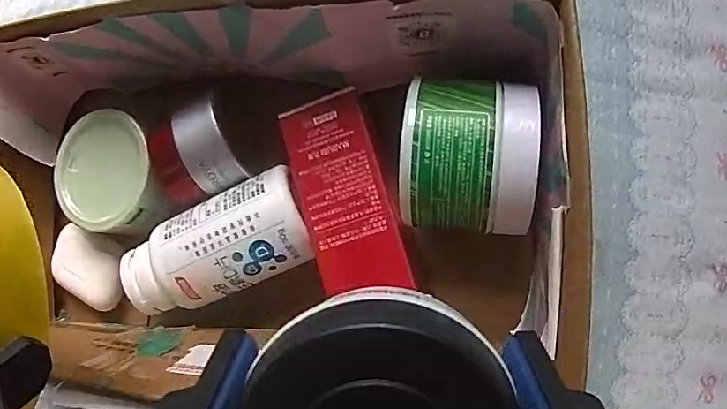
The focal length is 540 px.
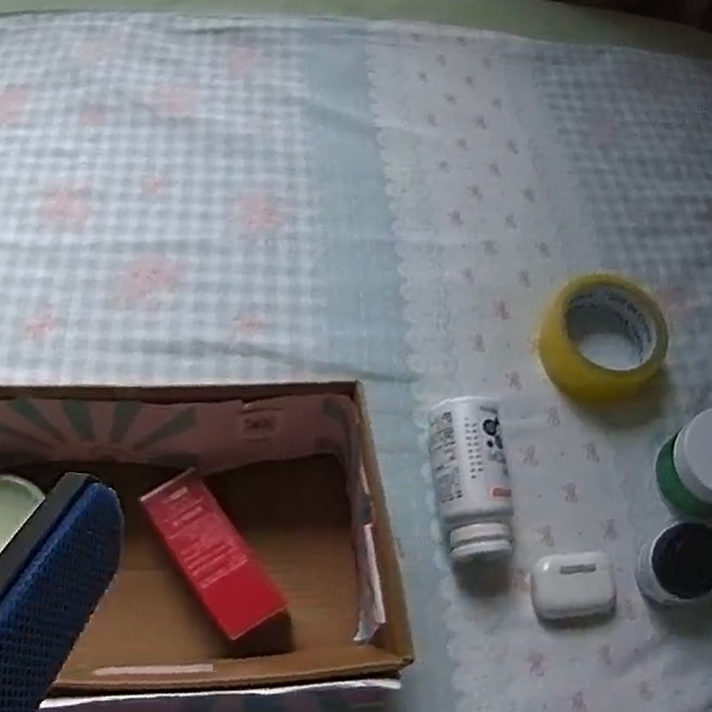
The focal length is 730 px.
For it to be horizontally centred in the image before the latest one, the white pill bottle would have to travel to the right.
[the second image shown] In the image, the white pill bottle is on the right.
